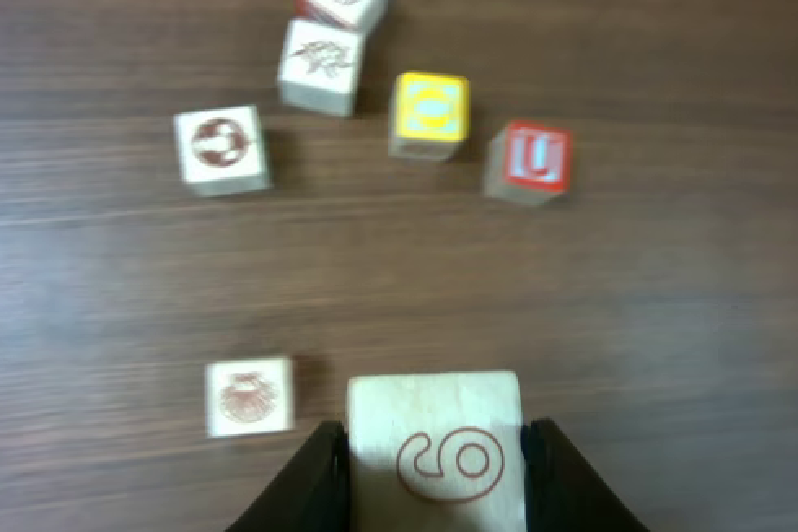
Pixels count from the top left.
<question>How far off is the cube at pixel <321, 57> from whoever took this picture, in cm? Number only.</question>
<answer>22.7</answer>
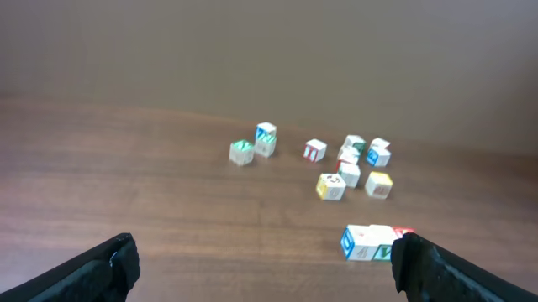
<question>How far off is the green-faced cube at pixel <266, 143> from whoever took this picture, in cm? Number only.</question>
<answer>48.9</answer>
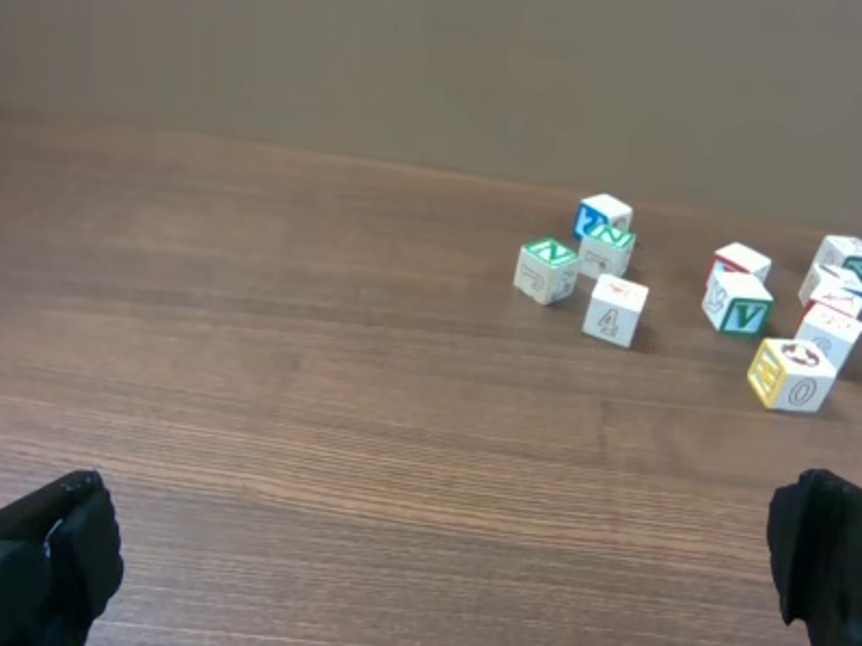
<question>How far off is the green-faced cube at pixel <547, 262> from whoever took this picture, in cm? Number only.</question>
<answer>44.4</answer>
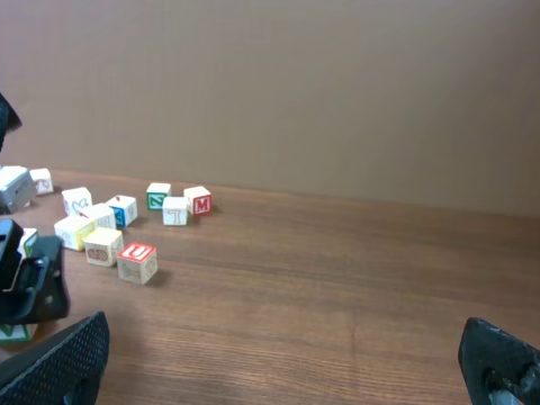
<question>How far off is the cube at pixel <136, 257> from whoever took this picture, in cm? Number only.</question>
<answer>38.2</answer>
